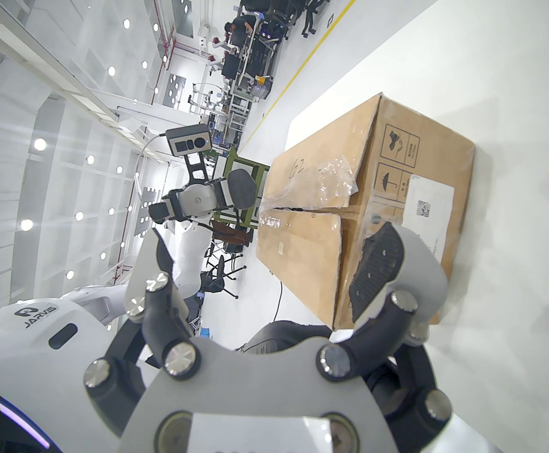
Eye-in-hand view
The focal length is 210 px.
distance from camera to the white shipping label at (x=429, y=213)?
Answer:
22 cm
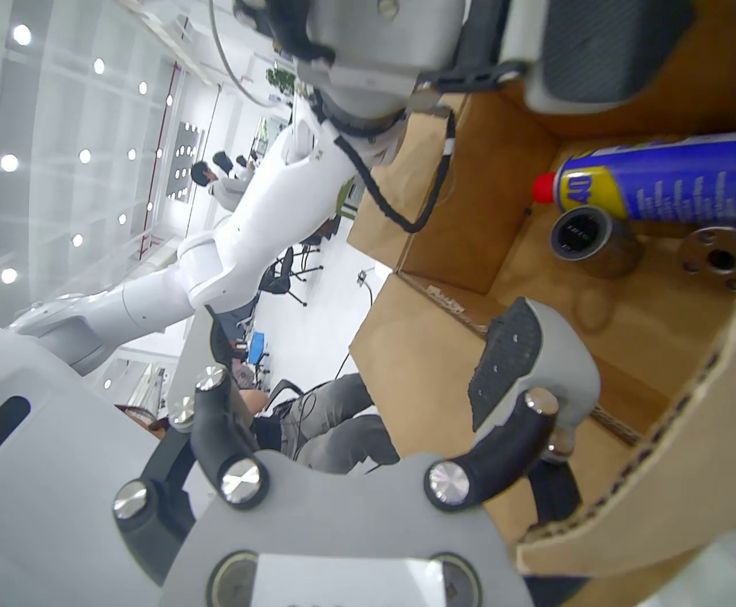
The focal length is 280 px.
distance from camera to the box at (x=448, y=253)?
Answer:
35 cm
